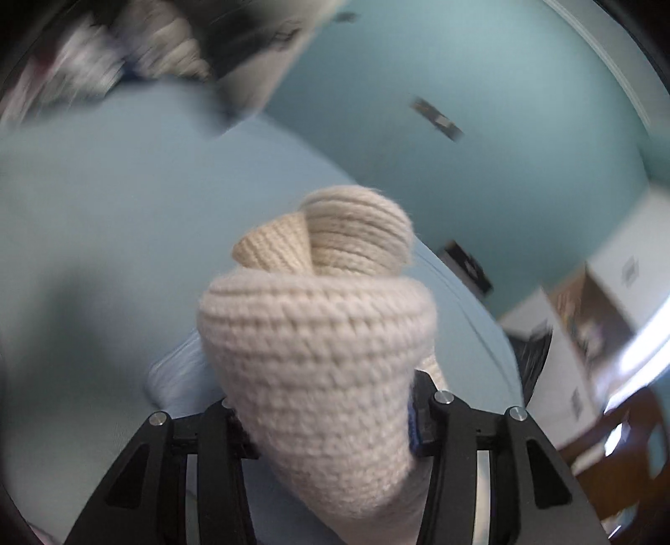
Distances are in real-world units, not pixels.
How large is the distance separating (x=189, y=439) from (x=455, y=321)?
0.54m

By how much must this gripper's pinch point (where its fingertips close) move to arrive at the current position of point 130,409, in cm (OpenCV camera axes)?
(-13.9, 4.7, -1.0)

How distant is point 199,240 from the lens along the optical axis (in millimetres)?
239

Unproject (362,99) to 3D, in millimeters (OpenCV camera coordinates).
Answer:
(164, -1097, 1242)

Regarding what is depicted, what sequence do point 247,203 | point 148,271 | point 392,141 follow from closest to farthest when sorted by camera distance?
1. point 148,271
2. point 247,203
3. point 392,141

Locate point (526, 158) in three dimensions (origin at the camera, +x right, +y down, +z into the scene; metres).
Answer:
(1.132, -0.750, 1.078)

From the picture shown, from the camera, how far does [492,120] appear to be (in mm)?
1051

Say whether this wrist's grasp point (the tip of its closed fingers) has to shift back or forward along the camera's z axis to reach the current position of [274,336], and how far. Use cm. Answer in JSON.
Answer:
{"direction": "back", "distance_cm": 7.3}

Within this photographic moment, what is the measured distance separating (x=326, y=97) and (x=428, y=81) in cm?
62.8

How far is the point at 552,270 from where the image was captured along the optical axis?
4.300 ft

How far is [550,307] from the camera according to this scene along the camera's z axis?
120.8 cm

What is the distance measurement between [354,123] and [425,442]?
162.6 centimetres

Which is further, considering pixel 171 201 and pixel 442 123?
pixel 442 123

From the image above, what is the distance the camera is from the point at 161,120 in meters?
0.34

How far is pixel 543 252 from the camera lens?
129.0 cm

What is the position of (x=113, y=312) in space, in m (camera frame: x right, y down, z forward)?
(-0.171, 0.021, 0.146)

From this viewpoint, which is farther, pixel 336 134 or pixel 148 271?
pixel 336 134

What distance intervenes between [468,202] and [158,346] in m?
1.60

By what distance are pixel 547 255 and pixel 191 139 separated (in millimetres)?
1913

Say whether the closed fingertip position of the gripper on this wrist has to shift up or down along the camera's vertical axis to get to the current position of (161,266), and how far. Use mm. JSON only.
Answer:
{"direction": "up", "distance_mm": 54}

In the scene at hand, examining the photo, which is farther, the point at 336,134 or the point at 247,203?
the point at 336,134

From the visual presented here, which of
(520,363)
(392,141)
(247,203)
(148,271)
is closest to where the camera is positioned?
(148,271)

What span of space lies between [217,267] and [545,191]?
1754 millimetres

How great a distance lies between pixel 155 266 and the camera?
19.3 centimetres

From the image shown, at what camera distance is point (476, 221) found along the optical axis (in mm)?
1377

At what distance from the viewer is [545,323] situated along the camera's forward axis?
1.18 meters

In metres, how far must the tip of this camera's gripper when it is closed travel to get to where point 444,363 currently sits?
0.32
